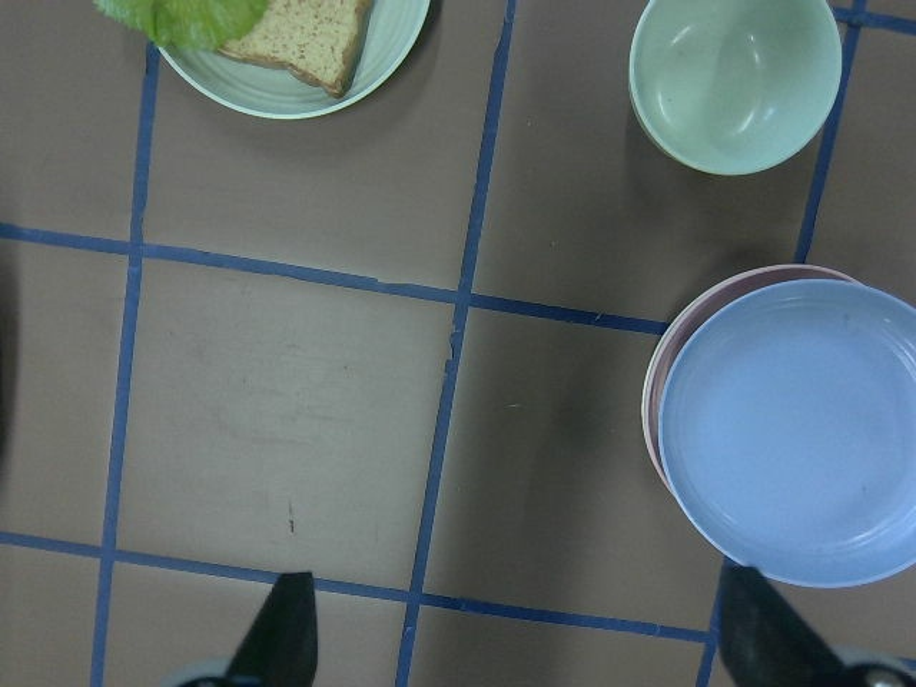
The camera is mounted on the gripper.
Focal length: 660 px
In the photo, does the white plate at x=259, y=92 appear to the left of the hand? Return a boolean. True
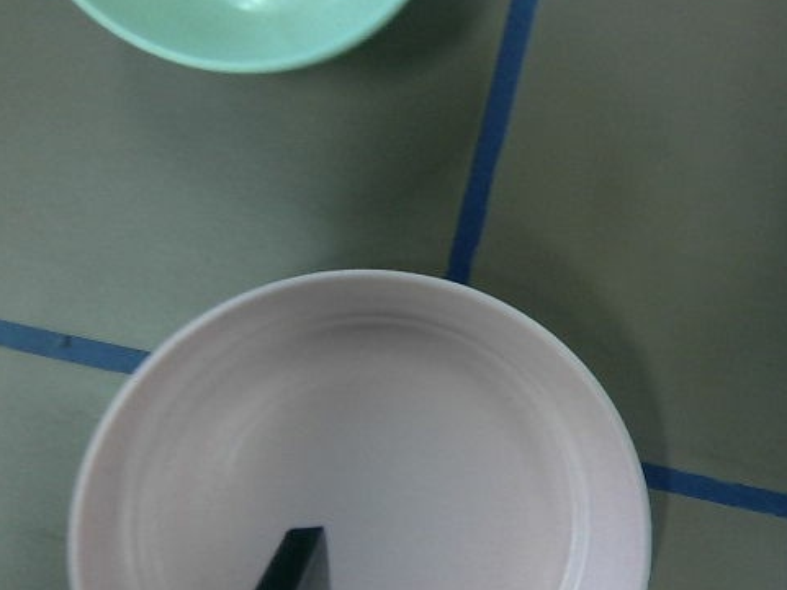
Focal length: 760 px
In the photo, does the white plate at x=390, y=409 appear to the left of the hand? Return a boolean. True
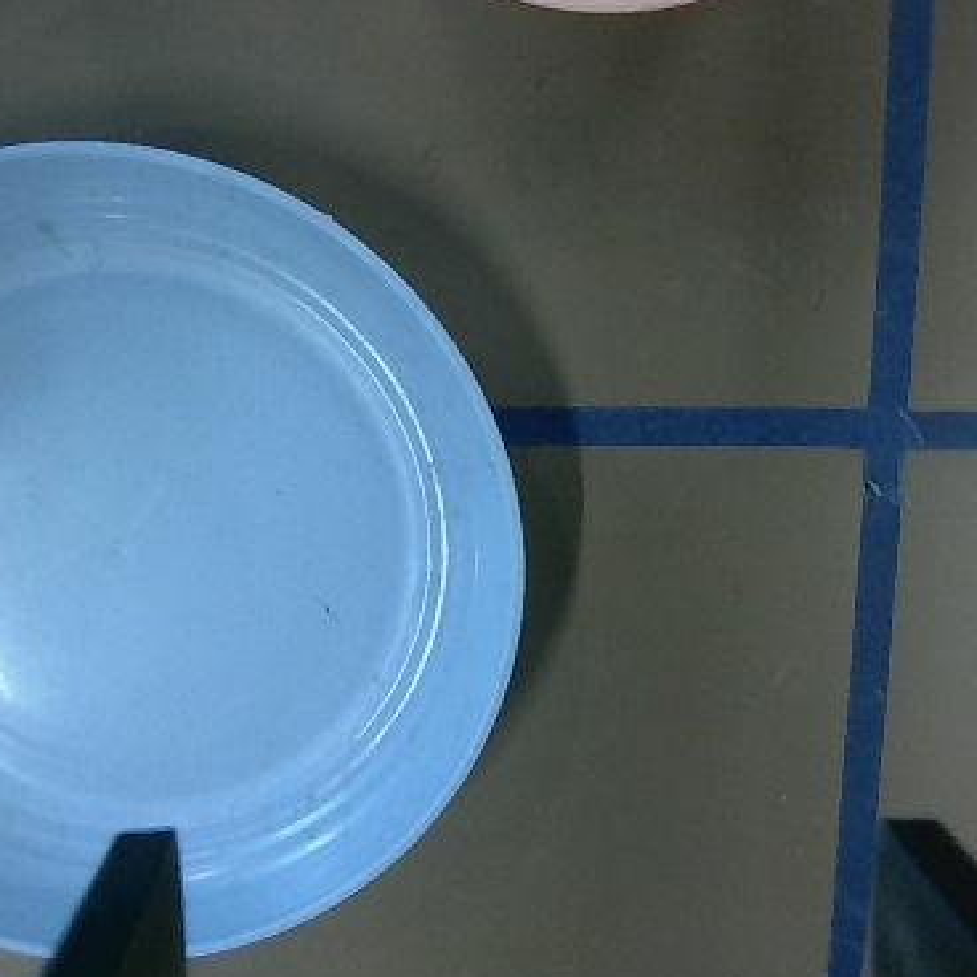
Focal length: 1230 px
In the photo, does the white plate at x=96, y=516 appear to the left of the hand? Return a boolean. True
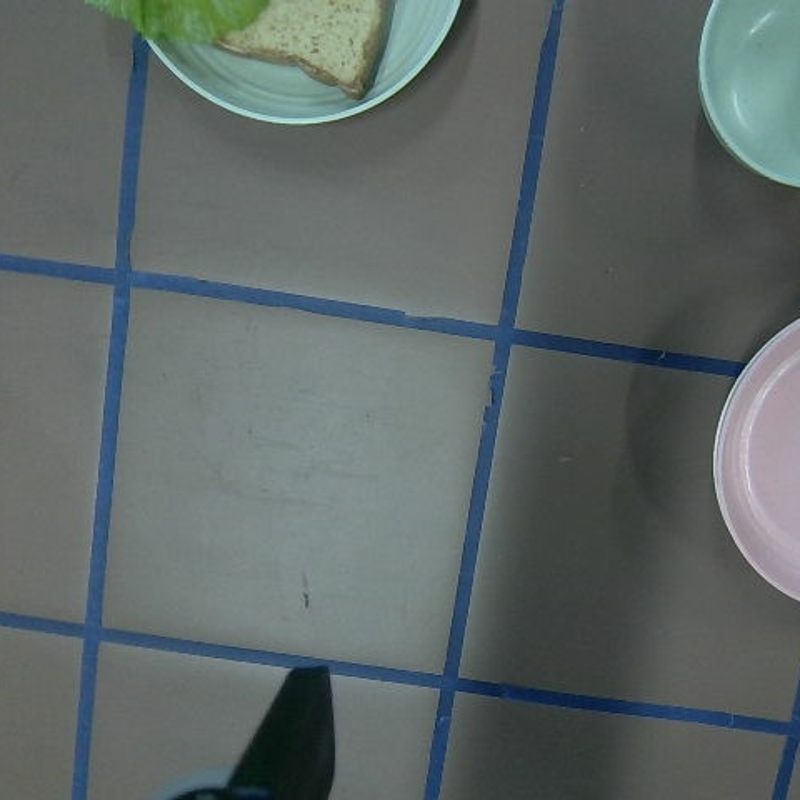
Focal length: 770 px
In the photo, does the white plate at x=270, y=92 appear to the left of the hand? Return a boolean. True
